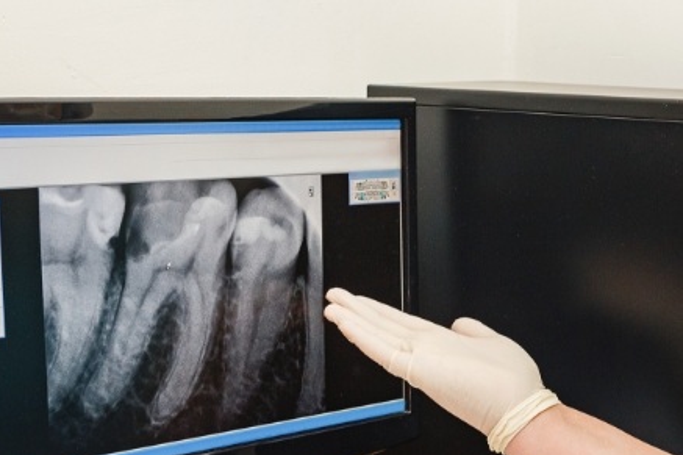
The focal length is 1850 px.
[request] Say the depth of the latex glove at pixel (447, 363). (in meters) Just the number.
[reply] 1.361
